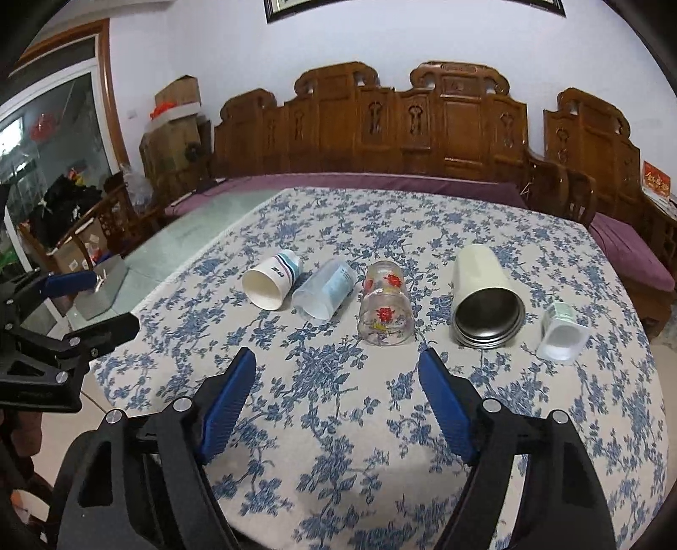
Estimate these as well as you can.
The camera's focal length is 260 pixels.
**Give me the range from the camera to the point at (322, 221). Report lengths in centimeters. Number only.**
60.0

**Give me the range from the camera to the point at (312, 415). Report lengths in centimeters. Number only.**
24.6

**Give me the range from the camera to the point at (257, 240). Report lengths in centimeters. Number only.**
56.7

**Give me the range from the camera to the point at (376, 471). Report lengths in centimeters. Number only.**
19.2

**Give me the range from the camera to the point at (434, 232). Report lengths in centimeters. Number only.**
51.0

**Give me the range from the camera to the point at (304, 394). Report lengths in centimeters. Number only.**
26.8

